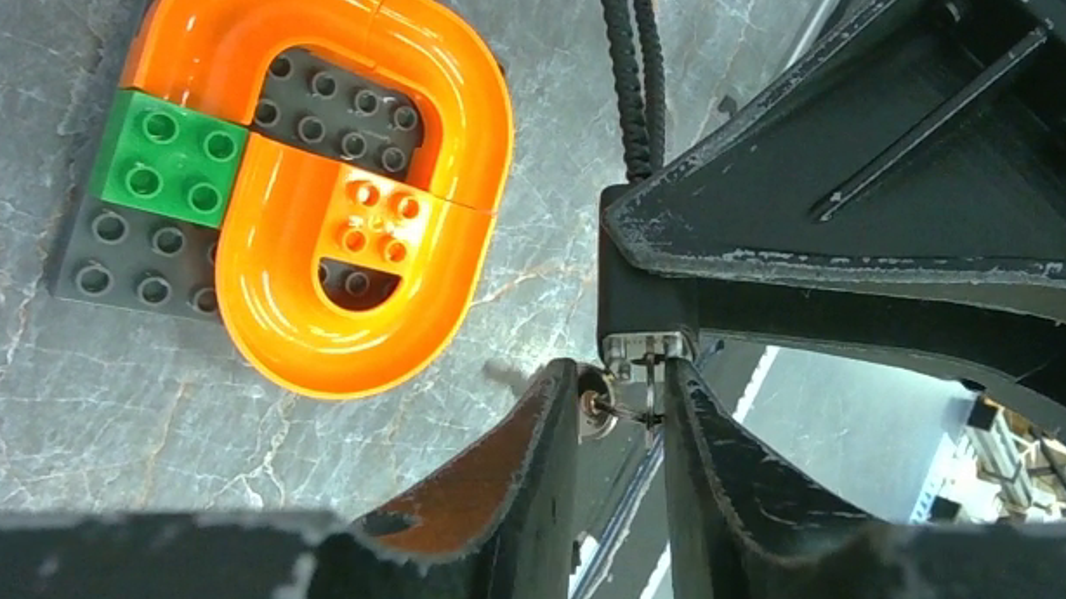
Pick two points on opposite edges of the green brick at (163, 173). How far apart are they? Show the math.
Actual size ≈ 3.1 cm
Edges: (152, 212), (184, 107)
Size in pixels = sqrt((184 - 152)^2 + (212 - 107)^2) = 110 px
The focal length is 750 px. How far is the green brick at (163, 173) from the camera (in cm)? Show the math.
Depth = focal length * actual size / size in pixels = 750 * 3.1 / 110 = 21.1 cm
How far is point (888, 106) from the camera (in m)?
0.137
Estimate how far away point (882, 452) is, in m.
0.655
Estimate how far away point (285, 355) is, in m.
0.246
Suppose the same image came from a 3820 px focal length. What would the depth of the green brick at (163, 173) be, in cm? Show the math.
Depth = focal length * actual size / size in pixels = 3820 * 3.1 / 110 = 107.7 cm
